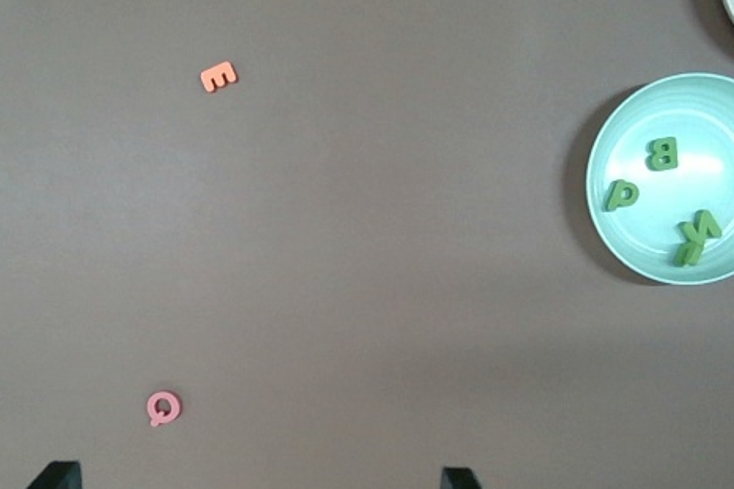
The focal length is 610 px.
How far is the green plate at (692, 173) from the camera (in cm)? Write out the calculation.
Real span: about 19.5 cm
Edge pixels: (692, 74), (692, 283)
Apparent span = 283 - 74 = 209 px
Distance = focal length * real span / apparent span = 610 * 19.5 / 209 = 56.9 cm
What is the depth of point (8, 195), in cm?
61.3
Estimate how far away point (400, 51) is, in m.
0.591
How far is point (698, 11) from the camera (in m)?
0.580
